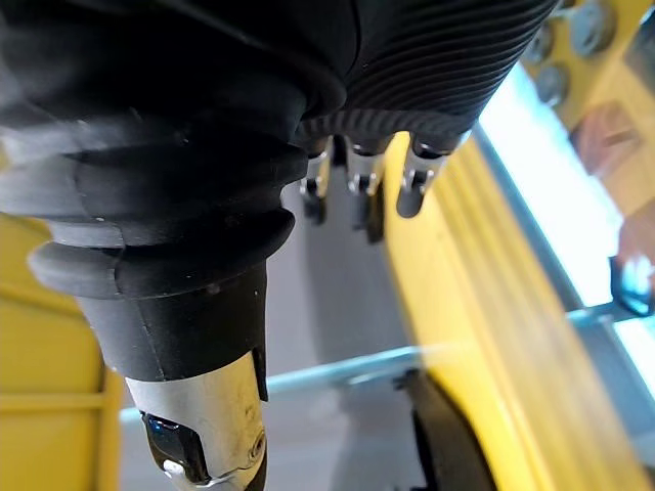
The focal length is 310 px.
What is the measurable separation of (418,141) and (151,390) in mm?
126

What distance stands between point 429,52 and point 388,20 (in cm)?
1.3

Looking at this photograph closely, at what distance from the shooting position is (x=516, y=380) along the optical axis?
0.166 m

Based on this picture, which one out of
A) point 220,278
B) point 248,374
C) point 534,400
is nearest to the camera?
point 220,278

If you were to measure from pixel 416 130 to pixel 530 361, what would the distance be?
0.496ft

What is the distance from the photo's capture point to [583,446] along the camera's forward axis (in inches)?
7.77

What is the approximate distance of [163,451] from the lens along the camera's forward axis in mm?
85

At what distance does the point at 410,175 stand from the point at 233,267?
4.74 inches

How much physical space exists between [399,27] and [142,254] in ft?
0.215

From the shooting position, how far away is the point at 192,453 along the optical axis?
0.087m

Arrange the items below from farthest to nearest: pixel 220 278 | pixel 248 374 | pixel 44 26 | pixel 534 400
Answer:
pixel 534 400 > pixel 248 374 > pixel 220 278 > pixel 44 26

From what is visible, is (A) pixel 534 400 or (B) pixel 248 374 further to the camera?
(A) pixel 534 400

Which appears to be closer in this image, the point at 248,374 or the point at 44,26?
the point at 44,26

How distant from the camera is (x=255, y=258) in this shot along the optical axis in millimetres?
64

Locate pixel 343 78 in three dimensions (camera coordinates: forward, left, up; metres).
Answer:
(0.060, -0.005, 0.035)

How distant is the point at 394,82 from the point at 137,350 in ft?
0.285

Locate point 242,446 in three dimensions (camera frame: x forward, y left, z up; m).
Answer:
(0.093, 0.023, -0.057)

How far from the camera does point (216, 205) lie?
0.055 m

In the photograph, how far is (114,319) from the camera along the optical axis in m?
0.066

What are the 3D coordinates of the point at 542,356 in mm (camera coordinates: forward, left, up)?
(215, -156, -69)

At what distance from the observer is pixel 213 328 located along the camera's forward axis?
71 millimetres

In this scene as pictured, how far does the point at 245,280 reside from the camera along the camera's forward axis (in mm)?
71
